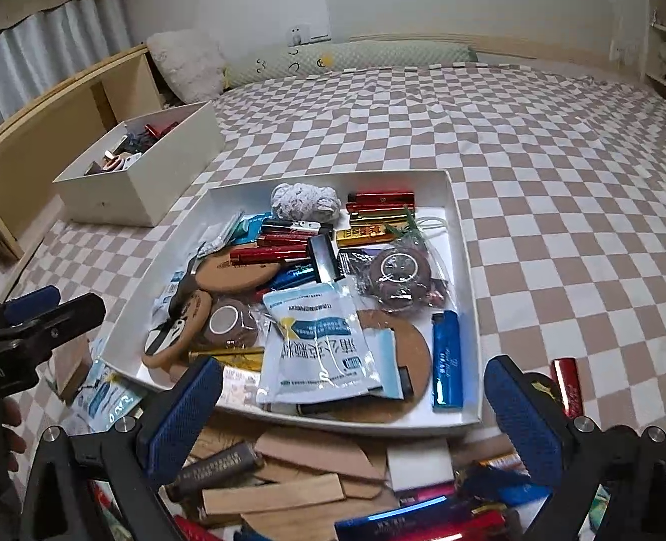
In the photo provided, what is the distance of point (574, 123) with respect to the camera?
0.453 meters

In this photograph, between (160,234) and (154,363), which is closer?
(154,363)

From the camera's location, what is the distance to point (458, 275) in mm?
251

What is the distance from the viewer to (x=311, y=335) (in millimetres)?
216

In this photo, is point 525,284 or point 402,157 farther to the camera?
point 402,157

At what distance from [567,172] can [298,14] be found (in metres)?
1.071

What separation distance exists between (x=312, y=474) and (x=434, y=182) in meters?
0.310

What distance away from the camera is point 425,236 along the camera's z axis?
297 mm

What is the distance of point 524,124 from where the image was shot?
0.465m

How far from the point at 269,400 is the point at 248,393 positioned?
2.4 centimetres

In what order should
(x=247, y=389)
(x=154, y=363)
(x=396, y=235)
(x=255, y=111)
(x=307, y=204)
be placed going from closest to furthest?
(x=247, y=389) < (x=154, y=363) < (x=396, y=235) < (x=307, y=204) < (x=255, y=111)

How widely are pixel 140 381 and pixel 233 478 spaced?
4.15 inches

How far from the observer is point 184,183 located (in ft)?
1.675

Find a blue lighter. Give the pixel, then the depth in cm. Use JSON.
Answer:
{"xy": [448, 361], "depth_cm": 21.0}

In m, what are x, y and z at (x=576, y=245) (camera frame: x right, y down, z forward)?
(0.267, -0.027, 0.263)

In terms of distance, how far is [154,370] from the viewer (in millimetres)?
251

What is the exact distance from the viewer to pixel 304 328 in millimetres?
217

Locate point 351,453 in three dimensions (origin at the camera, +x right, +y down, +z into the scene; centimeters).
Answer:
(1.0, 11.5, 17.1)
